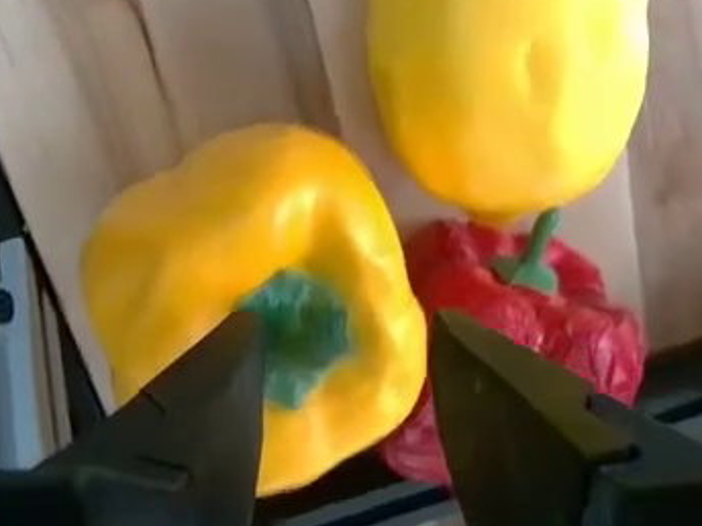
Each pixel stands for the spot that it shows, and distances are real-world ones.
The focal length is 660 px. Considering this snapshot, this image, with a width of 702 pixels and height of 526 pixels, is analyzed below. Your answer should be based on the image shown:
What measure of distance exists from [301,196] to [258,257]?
1.4 centimetres

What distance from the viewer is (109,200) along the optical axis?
0.19m

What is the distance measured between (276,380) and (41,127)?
0.10m

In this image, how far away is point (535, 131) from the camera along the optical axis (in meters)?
0.14

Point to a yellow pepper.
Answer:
[254,296]

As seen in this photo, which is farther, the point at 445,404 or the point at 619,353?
the point at 619,353

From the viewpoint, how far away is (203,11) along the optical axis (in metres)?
0.17

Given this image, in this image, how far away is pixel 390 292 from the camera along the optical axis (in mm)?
133

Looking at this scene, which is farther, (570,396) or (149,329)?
(149,329)

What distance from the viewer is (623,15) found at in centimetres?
13.6

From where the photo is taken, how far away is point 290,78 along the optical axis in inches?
7.28

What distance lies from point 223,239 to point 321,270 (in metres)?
0.02

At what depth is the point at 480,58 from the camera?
0.14 meters

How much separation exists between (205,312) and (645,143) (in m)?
0.16

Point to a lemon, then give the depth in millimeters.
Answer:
[511, 29], 133 millimeters

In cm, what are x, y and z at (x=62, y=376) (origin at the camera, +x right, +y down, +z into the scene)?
(-8.4, 3.3, 18.7)

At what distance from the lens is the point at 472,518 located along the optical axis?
0.302 feet

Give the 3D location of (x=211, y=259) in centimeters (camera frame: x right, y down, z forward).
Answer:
(-2.6, -0.1, 12.1)

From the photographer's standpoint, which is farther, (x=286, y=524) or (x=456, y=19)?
(x=286, y=524)
